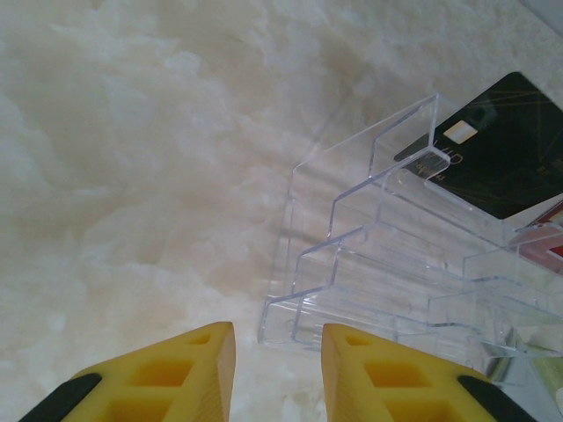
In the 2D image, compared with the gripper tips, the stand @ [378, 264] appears higher.
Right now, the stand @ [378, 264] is 6.0 inches from the gripper tips.
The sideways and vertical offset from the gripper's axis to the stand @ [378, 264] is 2.6 inches to the right and 2.3 inches down.
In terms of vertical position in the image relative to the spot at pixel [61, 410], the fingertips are further up.
